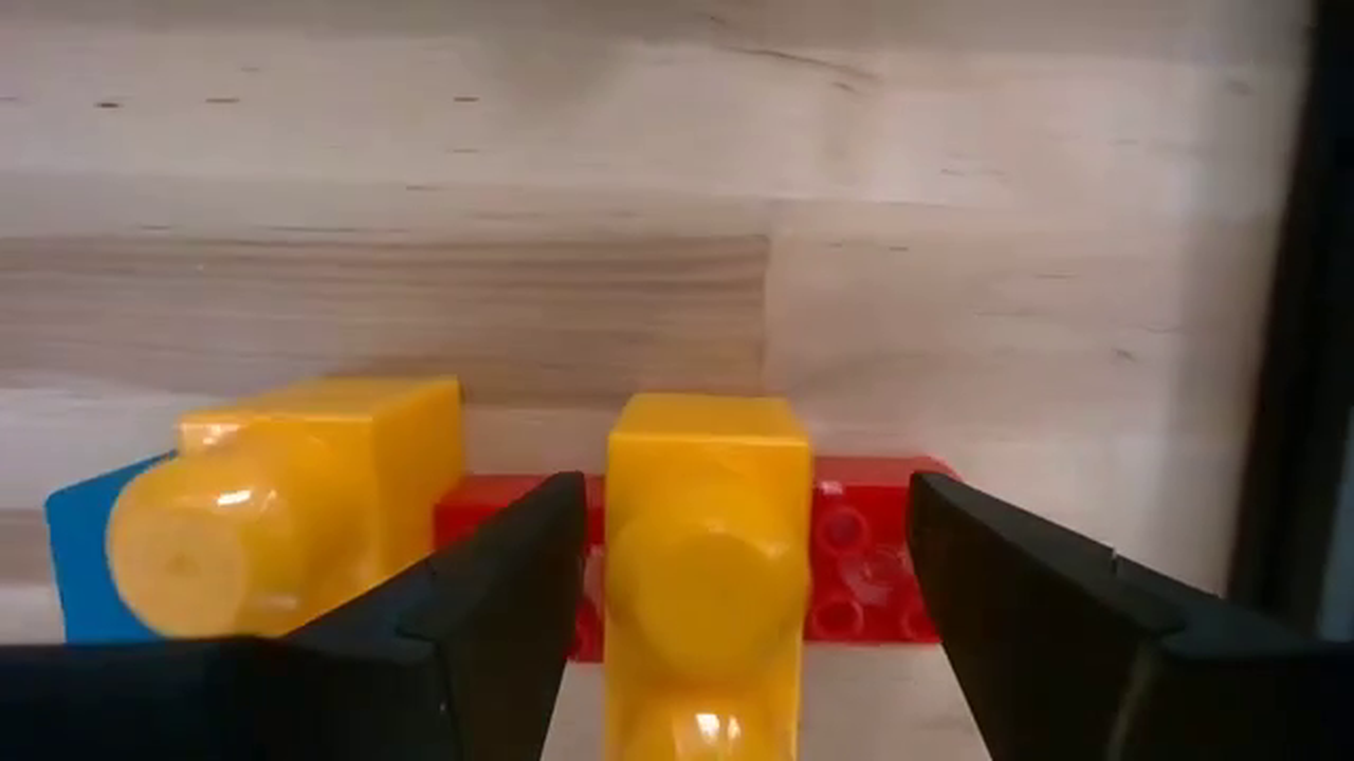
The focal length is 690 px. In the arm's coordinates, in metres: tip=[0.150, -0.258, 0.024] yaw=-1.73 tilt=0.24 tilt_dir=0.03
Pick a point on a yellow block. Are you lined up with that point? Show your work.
Yellow block: pixel (707, 453)
Going straight down, the gripper lands at: (758, 498)
Gap right in the image ≈ -0.008 m
Gap up in the image ≈ 0.009 m
Image right, in the arm's axes = (cos(yaw), sin(yaw)) = (cos(-1.73), sin(-1.73)) = (-0.159, -0.987)
Image up, in the arm's axes = (-sin(yaw), cos(yaw)) = (0.987, -0.159)
Move = gap right · image right + gap up · image up = -0.008 · (-0.159, -0.987) + 0.009 · (0.987, -0.159) = (0.010, 0.006) m
Goal = tip + move = (0.150, -0.258) + (0.010, 0.006) = (0.160, -0.252) m
Distance to move = √(0.010² + 0.006²) = 0.012 m
Lined up (within 0.02 m)? 0.012 < 0.02, so yes
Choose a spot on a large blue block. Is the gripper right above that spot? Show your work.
Large blue block: pixel (100, 622)
Going straight down, the gripper lands at: (758, 498)
Gap right in the image ≈ -0.114 m
Gap up in the image ≈ -0.024 m
Image right, in the arm's axes = (cos(yaw), sin(yaw)) = (cos(-1.73), sin(-1.73)) = (-0.159, -0.987)
Image up, in the arm's axes = (-sin(yaw), cos(yaw)) = (0.987, -0.159)
Move = gap right · image right + gap up · image up = -0.114 · (-0.159, -0.987) + (-0.024) · (0.987, -0.159) = (-0.006, 0.116) m
Goal = tip + move = (0.150, -0.258) + (-0.006, 0.116) = (0.144, -0.142) m
Distance to move = √((-0.006)² + 0.116²) = 0.116 m
Lined up (within 0.02 m)? 0.116 ≥ 0.02, so no
